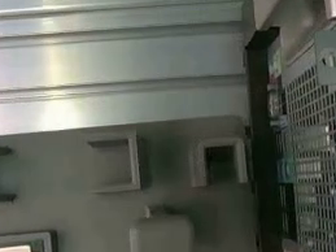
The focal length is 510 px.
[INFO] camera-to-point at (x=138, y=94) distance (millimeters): 378
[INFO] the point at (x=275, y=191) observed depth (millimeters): 356
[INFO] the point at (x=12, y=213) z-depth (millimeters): 360
